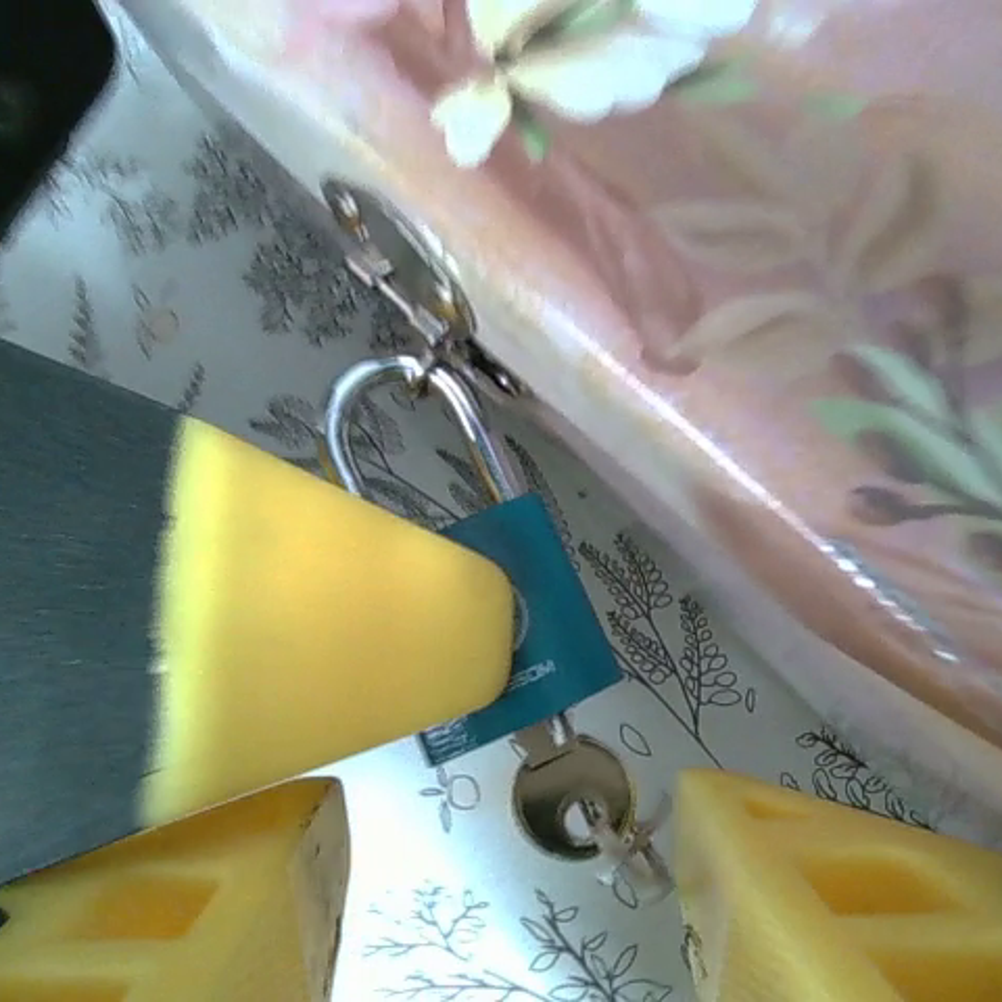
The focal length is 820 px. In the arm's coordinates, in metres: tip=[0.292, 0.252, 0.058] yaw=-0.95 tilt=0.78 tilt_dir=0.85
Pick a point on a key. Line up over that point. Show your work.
Key: pixel (573, 790)
Spot straight below the gripper: (566, 796)
Error right in the picture ≈ 0.001 m
Error up in the picture ≈ 0.000 m
Picture right, in the arm's axes = (cos(yaw), sin(yaw)) = (cos(-0.95), sin(-0.95)) = (0.582, -0.813)
Picture up, in the arm's axes = (-sin(yaw), cos(yaw)) = (0.813, 0.582)
Move = error right × picture right + error up × picture up = 0.001 × (0.582, -0.813) + 0.000 × (0.813, 0.582) = (0.001, -0.001) m
New position = tip + move = (0.292, 0.252) + (0.001, -0.001) = (0.293, 0.251) m
Length of the move = √(0.001² + (-0.001)²) = 0.001 m
Lined up before the move (within 0.02 m)? 0.001 < 0.02, so yes
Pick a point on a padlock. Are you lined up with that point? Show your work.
Padlock: pixel (535, 602)
Spot straight below the gripper: (566, 796)
Error right in the picture ≈ 0.005 m (as if seen from straight overhead; perspective puts the point's pixel left of the landing spot)
Error up in the picture ≈ 0.022 m
Picture right, in the arm's axes = (cos(yaw), sin(yaw)) = (cos(-0.95), sin(-0.95)) = (0.582, -0.813)
Picture up, in the arm's axes = (-sin(yaw), cos(yaw)) = (0.813, 0.582)
Move = error right × picture right + error up × picture up = 0.005 × (0.582, -0.813) + 0.022 × (0.813, 0.582) = (0.021, 0.009) m
New position = tip + move = (0.292, 0.252) + (0.021, 0.009) = (0.313, 0.261) m
Length of the move = √(0.021² + 0.009²) = 0.023 m
Lined up (within 0.02 m)? 0.023 ≥ 0.02, so no
